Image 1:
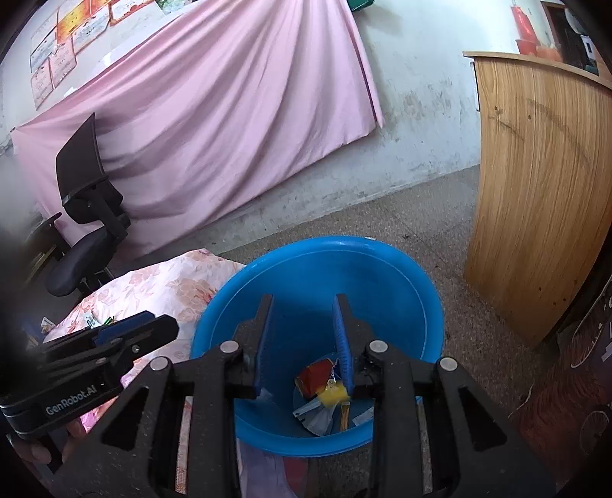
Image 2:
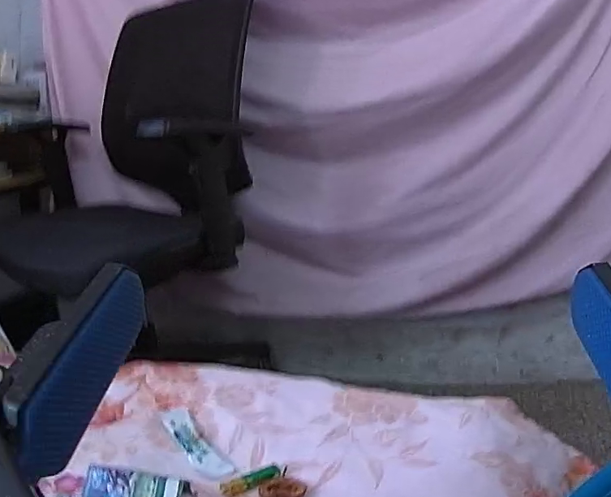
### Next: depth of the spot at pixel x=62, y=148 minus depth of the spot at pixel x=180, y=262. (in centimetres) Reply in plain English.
The offset in depth of the spot at pixel x=62, y=148 relative to the spot at pixel x=180, y=262 is 25.4 centimetres.

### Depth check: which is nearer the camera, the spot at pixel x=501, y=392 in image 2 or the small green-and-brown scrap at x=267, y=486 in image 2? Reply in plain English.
When the spot at pixel x=501, y=392 in image 2 and the small green-and-brown scrap at x=267, y=486 in image 2 are compared by distance to the camera, the closer is the small green-and-brown scrap at x=267, y=486 in image 2.

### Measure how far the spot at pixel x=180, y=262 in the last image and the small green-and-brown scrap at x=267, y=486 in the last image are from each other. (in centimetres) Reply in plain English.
The real-world distance between the spot at pixel x=180, y=262 in the last image and the small green-and-brown scrap at x=267, y=486 in the last image is approximately 57.0 centimetres.

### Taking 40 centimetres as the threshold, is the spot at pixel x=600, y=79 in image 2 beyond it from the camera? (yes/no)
yes

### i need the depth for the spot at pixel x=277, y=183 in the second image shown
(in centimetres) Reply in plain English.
The spot at pixel x=277, y=183 in the second image shown is at a depth of 110.5 centimetres.

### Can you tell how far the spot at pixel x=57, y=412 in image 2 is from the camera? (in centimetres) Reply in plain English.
The camera depth at the spot at pixel x=57, y=412 in image 2 is 7.7 centimetres.

